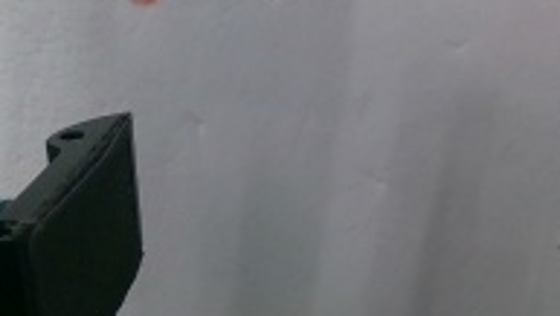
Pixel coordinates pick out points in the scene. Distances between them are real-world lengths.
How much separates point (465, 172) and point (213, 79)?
0.067 m

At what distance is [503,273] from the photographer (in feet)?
0.521

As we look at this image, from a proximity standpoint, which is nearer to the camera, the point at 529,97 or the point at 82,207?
the point at 82,207

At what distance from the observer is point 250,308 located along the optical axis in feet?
0.565

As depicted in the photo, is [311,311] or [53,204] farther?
[311,311]

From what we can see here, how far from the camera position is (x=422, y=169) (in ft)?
0.511

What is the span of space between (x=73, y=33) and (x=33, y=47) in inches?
0.48

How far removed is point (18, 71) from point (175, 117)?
0.045 meters

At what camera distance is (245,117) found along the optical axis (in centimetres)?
16.0

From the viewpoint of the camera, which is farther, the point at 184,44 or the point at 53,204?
the point at 184,44

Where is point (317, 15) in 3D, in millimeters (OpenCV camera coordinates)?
(9, -34, 151)

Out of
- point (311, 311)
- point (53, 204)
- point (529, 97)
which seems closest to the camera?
point (53, 204)

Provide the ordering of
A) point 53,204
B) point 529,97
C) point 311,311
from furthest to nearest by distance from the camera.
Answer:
1. point 311,311
2. point 529,97
3. point 53,204

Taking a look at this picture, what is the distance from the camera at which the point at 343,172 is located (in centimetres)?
15.9

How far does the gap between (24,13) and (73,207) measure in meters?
0.103

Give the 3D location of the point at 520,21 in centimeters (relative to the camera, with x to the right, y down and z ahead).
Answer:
(5.6, -3.2, 14.4)

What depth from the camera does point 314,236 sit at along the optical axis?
0.164 meters

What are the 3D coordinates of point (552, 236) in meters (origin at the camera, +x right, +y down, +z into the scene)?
(0.067, 0.019, 0.154)

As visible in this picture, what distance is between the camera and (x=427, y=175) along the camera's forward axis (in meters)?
0.156

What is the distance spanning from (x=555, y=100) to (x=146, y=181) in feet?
0.343

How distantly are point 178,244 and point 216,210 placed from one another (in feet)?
0.049

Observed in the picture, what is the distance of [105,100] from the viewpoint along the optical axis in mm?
165

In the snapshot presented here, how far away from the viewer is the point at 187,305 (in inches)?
6.89
